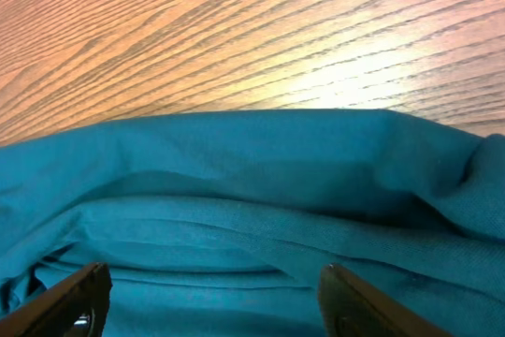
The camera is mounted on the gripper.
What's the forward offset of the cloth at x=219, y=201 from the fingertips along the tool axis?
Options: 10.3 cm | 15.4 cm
10.3 cm
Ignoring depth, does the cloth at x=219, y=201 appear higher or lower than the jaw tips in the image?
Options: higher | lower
higher
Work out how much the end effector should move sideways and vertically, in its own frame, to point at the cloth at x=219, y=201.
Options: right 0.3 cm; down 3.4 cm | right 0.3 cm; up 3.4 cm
right 0.3 cm; down 3.4 cm
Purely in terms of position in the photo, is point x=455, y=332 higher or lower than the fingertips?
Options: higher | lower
lower
